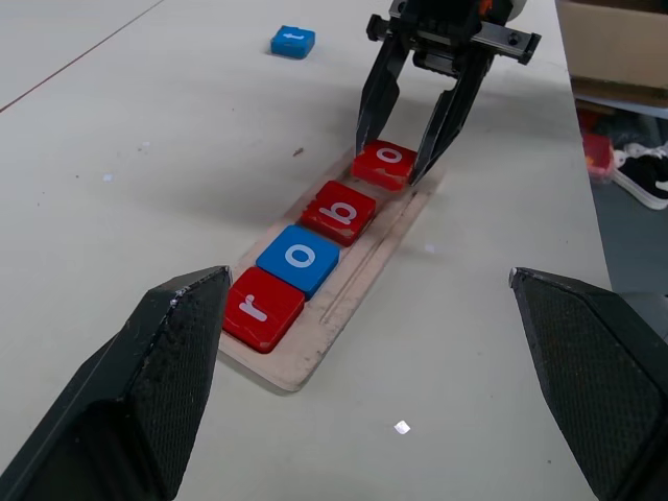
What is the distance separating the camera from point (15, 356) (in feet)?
0.539

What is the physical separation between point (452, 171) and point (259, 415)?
186 mm

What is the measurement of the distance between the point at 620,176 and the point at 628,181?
0.026 metres

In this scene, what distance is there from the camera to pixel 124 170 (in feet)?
0.784

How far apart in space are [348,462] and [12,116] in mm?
295

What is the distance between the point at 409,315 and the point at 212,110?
0.200 metres

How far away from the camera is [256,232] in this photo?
0.219m

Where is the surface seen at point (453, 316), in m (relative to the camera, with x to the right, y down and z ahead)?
(0.056, 0.030, 0.194)

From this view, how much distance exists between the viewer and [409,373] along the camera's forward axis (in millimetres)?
174

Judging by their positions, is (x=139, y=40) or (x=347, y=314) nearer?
(x=347, y=314)

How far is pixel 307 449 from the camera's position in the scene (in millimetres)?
152

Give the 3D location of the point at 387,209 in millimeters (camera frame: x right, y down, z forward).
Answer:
(30, -25, 233)

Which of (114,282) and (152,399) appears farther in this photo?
(114,282)

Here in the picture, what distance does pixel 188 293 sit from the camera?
7.7 cm

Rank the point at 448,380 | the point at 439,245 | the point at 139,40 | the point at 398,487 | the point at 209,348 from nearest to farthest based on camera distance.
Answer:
the point at 209,348 → the point at 398,487 → the point at 448,380 → the point at 439,245 → the point at 139,40

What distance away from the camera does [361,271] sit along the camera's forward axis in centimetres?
20.5

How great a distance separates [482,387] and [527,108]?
23.8 cm

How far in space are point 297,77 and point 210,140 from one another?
10.2 centimetres

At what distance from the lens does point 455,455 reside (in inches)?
6.08

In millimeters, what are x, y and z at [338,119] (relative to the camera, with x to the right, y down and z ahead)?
(3, -95, 288)

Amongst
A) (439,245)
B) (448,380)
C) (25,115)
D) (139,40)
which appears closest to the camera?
(448,380)

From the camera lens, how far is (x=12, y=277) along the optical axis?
18.7 centimetres

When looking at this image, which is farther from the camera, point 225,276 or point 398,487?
point 398,487
